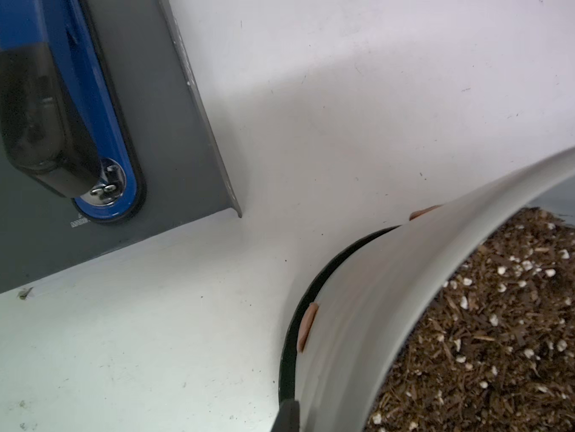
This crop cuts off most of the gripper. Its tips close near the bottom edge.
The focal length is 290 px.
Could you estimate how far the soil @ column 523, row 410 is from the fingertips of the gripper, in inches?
~3.8 inches
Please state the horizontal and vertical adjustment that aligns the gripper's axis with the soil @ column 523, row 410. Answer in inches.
right by 3.6 inches, down by 1.0 inches
